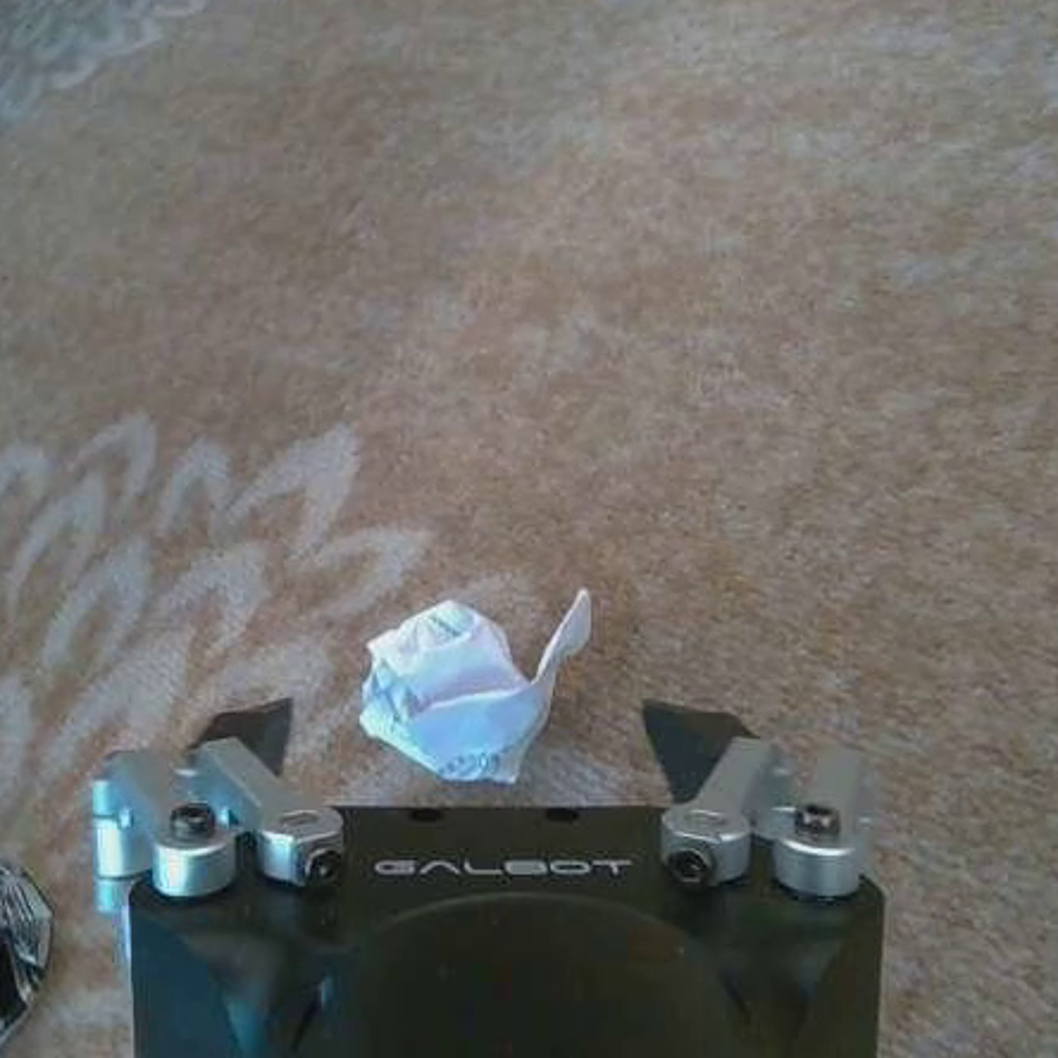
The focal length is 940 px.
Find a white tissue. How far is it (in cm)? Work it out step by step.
Position in the image: (449, 696)
Edges: (363, 687), (554, 687)
Apparent size = 554 - 363 = 191 px
Real size ~ 4.9 cm
Distance = focal length * real size / apparent size = 940 * 4.9 / 191 = 24.1 cm
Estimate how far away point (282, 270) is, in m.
0.41
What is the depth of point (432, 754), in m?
0.23
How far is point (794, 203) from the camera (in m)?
0.33
